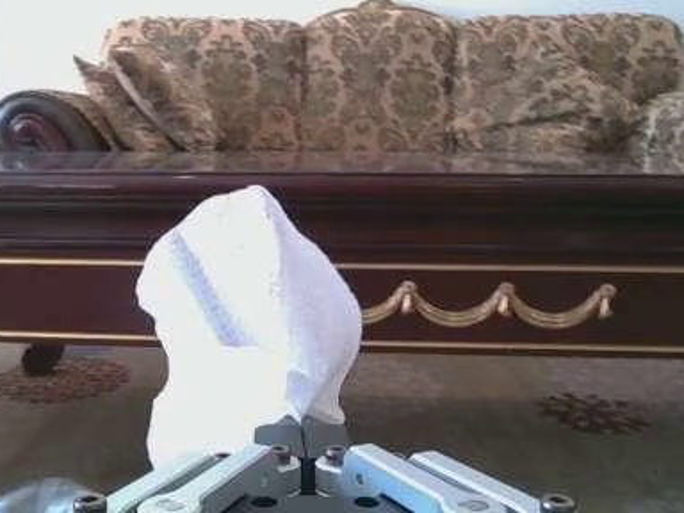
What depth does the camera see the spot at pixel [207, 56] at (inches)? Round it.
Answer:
96 in
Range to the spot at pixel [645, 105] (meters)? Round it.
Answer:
2.43 m
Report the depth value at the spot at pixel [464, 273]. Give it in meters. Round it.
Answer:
0.80 m
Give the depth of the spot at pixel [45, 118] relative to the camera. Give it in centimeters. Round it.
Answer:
190 cm
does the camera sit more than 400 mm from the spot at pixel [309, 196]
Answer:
Yes
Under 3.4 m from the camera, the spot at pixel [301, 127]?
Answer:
Yes
